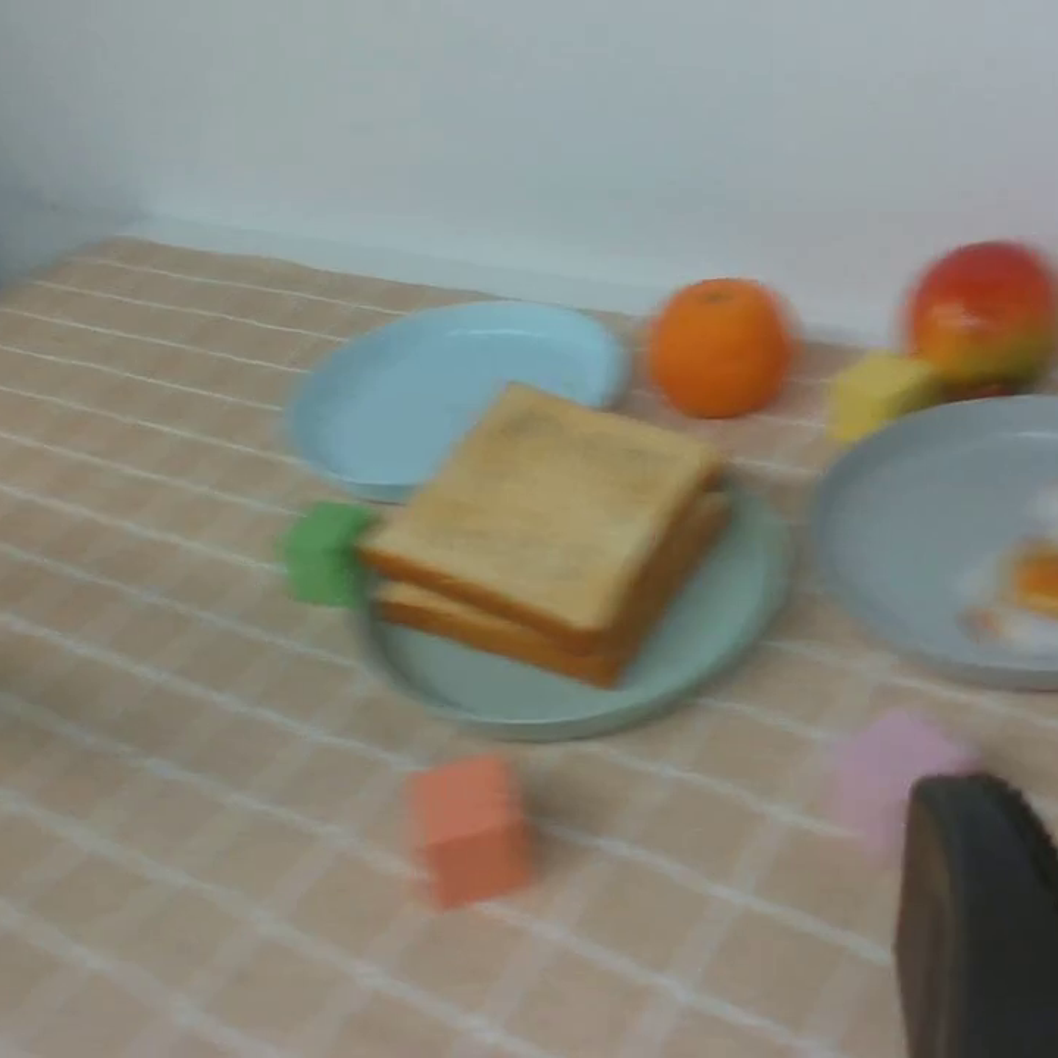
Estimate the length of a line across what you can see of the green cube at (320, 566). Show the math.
Actual size ~ 4.8 cm
Edges: (314, 603), (333, 502)
Apparent size = sqrt((333 - 314)**2 + (603 - 502)**2) = 103 px
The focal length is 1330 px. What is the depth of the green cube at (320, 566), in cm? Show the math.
Depth = focal length * actual size / apparent size = 1330 * 4.8 / 103 = 62.0 cm
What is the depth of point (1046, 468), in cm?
61.2
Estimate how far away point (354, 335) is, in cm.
83.6
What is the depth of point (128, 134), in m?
0.995
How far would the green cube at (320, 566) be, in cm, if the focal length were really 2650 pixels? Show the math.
Depth = focal length * actual size / apparent size = 2650 * 4.8 / 103 = 123.5 cm
